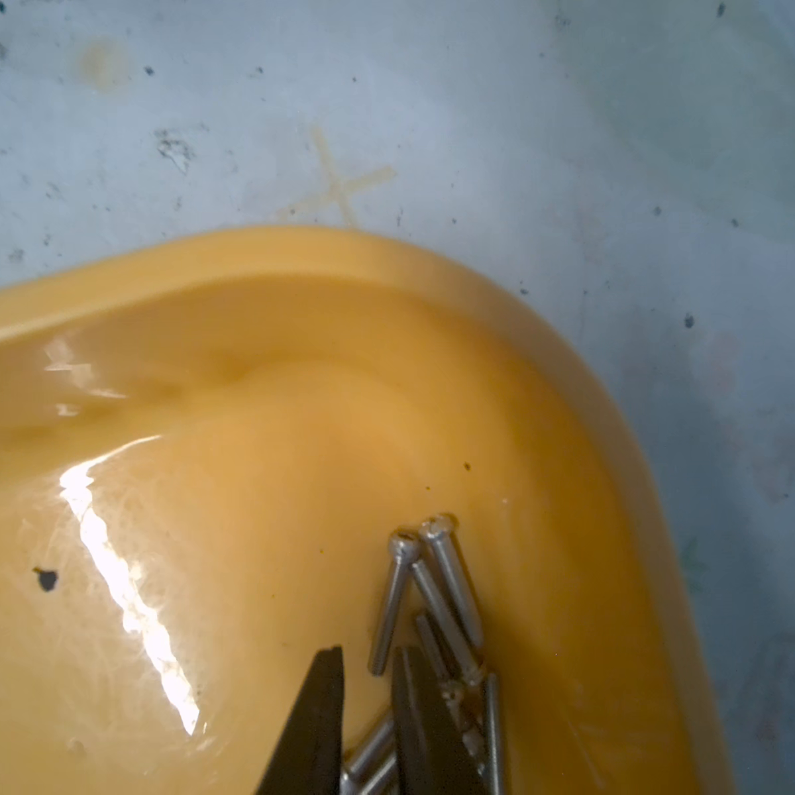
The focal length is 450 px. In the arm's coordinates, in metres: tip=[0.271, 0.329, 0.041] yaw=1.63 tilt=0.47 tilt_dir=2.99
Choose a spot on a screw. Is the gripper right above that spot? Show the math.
Screw: pixel (405, 548)
Spot straight below the gripper: (349, 613)
Error right in the picture ~ 0.015 m
Error up in the picture ~ 0.017 m
Picture right, in the arm's axes = (cos(yaw), sin(yaw)) = (cos(1.63), sin(1.63)) = (-0.059, 0.998)
Picture up, in the arm's axes = (-sin(yaw), cos(yaw)) = (-0.998, -0.059)
Move = error right * picture right + error up * picture up = 0.015 * (-0.059, 0.998) + 0.017 * (-0.998, -0.059) = (-0.018, 0.014) m
New position = tip + move = (0.271, 0.329) + (-0.018, 0.014) = (0.253, 0.343) m
Distance to move = sqrt((-0.018)**2 + 0.014**2) = 0.023 m
Lined up (within 0.02 m)? 0.023 >= 0.02, so no
